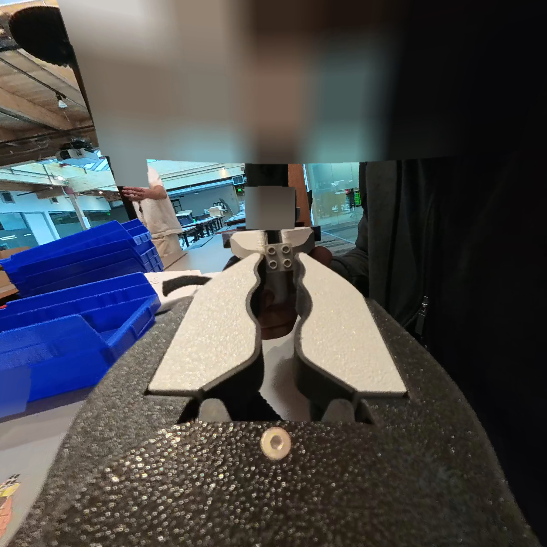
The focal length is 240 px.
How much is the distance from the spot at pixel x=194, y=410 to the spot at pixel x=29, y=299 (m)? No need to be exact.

approximately 0.60 metres

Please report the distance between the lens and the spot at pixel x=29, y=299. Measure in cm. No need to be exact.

approximately 48 centimetres

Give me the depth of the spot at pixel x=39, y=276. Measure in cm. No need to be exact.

approximately 62 centimetres

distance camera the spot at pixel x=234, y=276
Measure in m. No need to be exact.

approximately 0.11 metres

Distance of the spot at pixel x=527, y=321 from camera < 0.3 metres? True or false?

true

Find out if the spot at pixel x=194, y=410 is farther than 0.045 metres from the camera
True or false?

true

